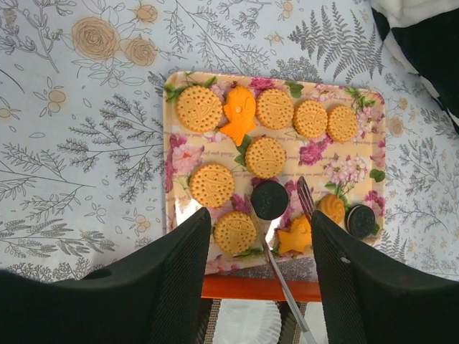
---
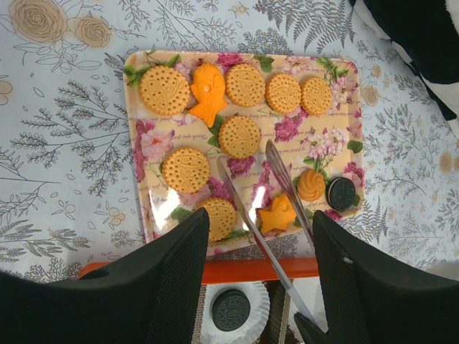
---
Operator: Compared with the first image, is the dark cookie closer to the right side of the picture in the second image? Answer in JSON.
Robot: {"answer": "yes"}
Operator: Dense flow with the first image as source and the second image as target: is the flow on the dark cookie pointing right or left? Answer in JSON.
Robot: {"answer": "right"}
